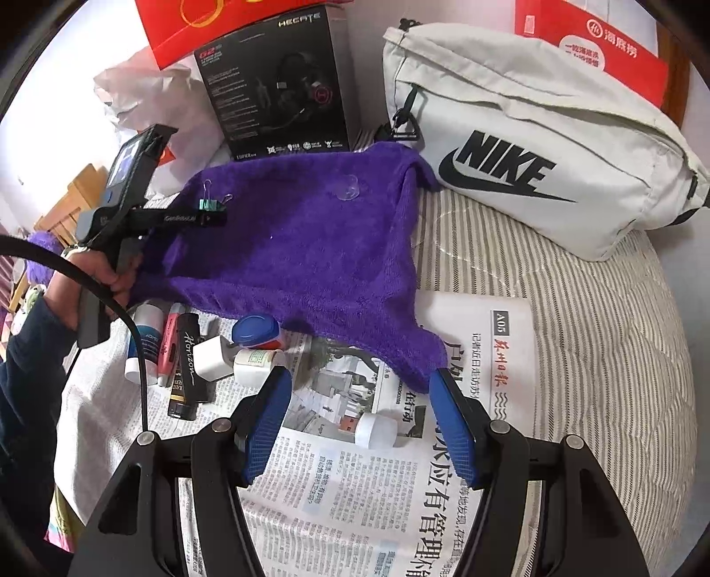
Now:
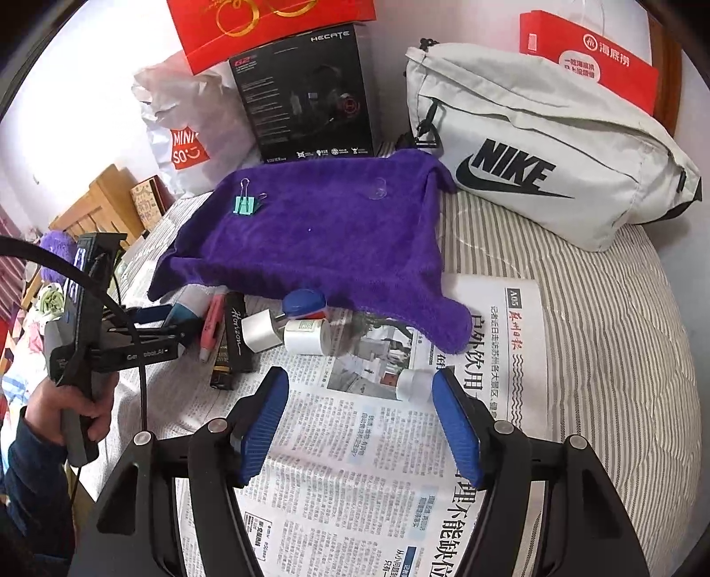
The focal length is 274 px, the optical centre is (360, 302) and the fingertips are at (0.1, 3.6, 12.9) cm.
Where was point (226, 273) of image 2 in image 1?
[184, 290]
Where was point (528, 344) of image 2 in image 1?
[514, 379]
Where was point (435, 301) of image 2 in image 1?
[404, 330]
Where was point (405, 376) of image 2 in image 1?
[366, 420]
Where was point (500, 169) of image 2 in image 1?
[490, 165]
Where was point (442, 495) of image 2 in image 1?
[403, 551]
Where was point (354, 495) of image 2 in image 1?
[310, 543]
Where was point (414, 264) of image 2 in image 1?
[381, 283]
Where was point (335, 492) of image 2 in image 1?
[291, 538]
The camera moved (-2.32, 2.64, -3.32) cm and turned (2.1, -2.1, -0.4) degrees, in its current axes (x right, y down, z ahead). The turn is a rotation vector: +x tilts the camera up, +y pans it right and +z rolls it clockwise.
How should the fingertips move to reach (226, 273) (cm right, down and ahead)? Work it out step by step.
Same point in image 1: (184, 290)
Lens distortion: too large to triangulate
Depth by eye ≈ 25.8 cm
Right of the camera ≈ -13.9 cm
Down from the camera ≈ -3.0 cm
From the fingertips = (right, down, depth) − fingertips = (-13.9, -3.0, 25.8) − (0.1, 3.6, 12.9) = (-14.0, -6.6, 12.9) cm
If I closed now, would that point be between the fingertips? no
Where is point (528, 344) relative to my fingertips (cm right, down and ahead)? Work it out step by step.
Same point in image 1: (514, 379)
Lens distortion: too large to triangulate
Depth by eye ≈ 19.1 cm
Right of the camera ≈ 13.6 cm
Down from the camera ≈ 3.4 cm
From the fingertips = (right, down, depth) − fingertips = (13.6, 3.4, 19.1) − (0.1, 3.6, 12.9) = (13.5, -0.2, 6.2) cm
If I closed now, would that point be between the fingertips? no
